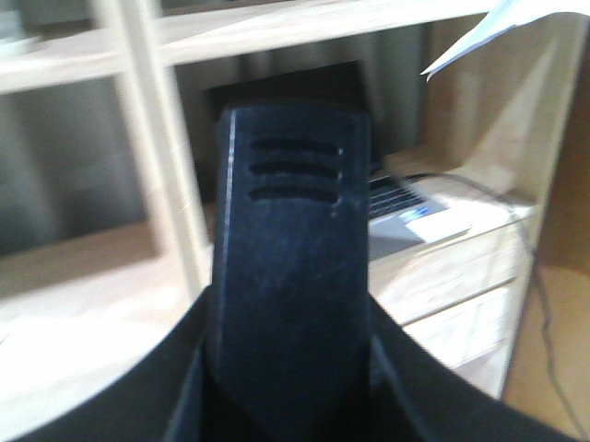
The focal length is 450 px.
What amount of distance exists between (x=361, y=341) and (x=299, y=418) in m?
0.021

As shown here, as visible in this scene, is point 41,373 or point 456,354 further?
point 456,354

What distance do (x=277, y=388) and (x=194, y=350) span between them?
23 mm

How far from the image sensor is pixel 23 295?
68.3cm

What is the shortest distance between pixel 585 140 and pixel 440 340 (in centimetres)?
38.5

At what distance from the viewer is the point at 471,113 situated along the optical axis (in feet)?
2.930

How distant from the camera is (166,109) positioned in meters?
0.448

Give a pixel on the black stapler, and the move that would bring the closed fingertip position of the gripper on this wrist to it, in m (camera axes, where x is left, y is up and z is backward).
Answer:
(290,230), offset (-0.002, 0.023, 0.024)

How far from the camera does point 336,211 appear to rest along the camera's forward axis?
0.098 m

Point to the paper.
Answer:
[488, 27]

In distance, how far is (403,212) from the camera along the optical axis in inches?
29.70

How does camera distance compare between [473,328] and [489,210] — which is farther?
[473,328]

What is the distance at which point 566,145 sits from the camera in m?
0.744

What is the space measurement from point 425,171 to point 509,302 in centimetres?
30.2

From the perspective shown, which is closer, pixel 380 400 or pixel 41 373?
pixel 380 400

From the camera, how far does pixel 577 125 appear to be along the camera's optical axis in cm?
71.5

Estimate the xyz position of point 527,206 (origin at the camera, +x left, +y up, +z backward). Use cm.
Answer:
(-40.5, -1.2, -75.8)

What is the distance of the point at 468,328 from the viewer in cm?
87.0

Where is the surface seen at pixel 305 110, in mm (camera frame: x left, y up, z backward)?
(-5, 20, -101)
